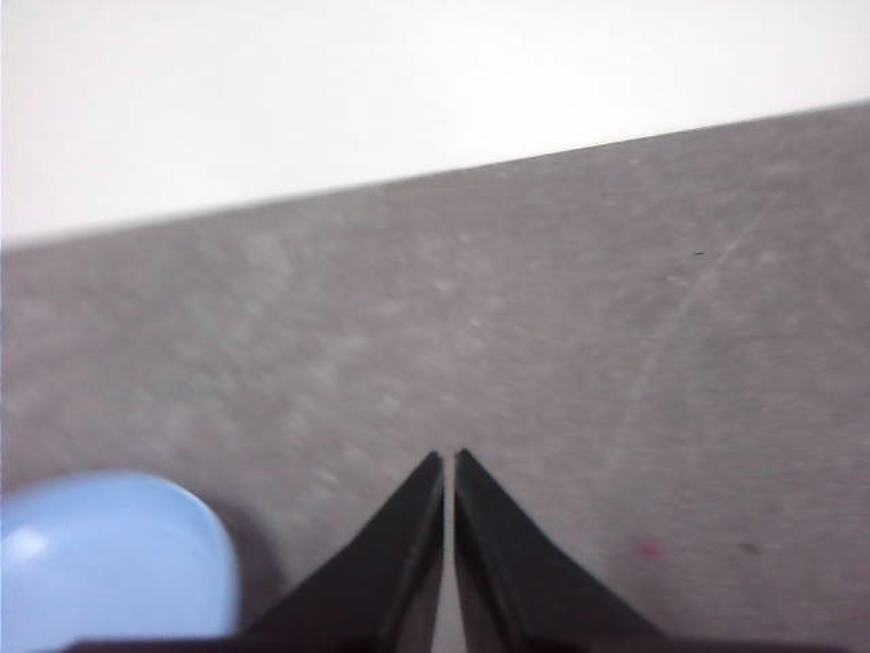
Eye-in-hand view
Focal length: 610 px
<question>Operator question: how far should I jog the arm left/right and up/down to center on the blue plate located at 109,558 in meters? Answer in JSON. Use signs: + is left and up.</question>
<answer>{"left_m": 0.163, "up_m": -0.140}</answer>
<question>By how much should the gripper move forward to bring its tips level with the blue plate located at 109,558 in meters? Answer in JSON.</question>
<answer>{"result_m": 0.132}</answer>
